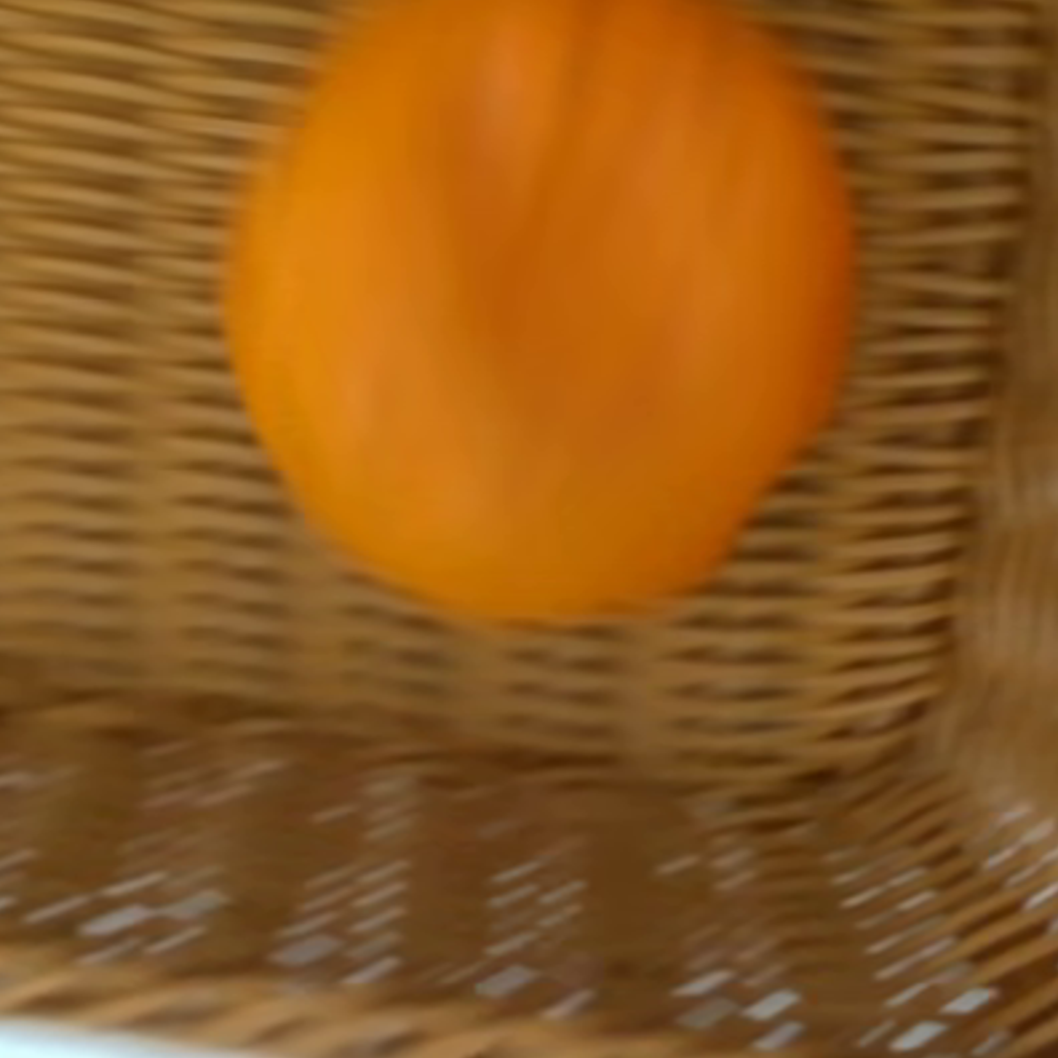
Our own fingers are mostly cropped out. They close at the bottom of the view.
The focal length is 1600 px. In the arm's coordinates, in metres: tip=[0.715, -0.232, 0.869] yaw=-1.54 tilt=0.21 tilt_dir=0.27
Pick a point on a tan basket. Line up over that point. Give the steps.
Tan basket: pixel (4, 690)
Where the gripper would land: (540, 660)
Gap right in the picture ≈ -0.081 m
Gap up in the picture ≈ -0.006 m
Picture right, in the arm's axes = (cos(yaw), sin(yaw)) = (cos(-1.54), sin(-1.54)) = (0.031, -1.000)
Picture up, in the arm's axes = (-sin(yaw), cos(yaw)) = (1.000, 0.031)
Move = gap right × picture right + gap up × picture up = -0.081 × (0.031, -1.000) + (-0.006) × (1.000, 0.031) = (-0.009, 0.081) m
New position = tip + move = (0.715, -0.232) + (-0.009, 0.081) = (0.706, -0.151) m
Length of the move = √((-0.009)² + 0.081²) = 0.081 m
Lined up to begin with (within 0.02 m)? 0.081 ≥ 0.02, so no
